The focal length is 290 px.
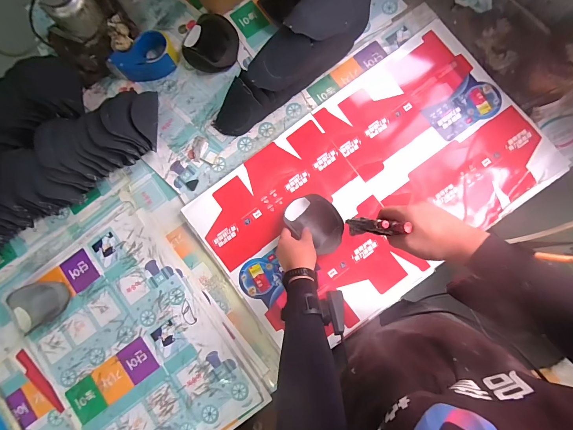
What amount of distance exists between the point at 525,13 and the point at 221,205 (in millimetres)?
882

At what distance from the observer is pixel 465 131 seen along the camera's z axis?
0.713 metres

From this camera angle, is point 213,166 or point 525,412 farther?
point 213,166

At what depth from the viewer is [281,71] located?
2.068ft

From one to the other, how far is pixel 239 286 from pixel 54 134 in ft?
1.797

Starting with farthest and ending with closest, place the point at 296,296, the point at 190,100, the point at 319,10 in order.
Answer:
the point at 190,100
the point at 319,10
the point at 296,296

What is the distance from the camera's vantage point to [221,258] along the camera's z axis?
705 mm

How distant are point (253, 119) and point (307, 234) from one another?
32.5 centimetres

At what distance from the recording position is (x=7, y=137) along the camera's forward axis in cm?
71.6

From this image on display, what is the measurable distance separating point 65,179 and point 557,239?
157.2 centimetres

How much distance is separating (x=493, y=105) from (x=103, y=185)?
0.999 m

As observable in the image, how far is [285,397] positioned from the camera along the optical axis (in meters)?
0.406

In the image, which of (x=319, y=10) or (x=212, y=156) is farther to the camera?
(x=212, y=156)

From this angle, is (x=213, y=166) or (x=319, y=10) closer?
(x=319, y=10)

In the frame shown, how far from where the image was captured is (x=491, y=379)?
0.311 m

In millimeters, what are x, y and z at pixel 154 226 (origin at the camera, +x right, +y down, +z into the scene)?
(-332, 28, 742)

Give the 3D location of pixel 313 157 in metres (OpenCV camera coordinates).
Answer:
(0.065, -0.140, 0.723)

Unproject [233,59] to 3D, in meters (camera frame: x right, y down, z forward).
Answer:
(-0.141, -0.412, 0.779)

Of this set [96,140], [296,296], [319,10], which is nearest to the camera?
[296,296]

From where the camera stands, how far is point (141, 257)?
72.7 cm

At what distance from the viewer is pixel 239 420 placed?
675 mm

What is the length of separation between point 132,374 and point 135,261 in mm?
265

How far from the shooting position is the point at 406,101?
73.3cm
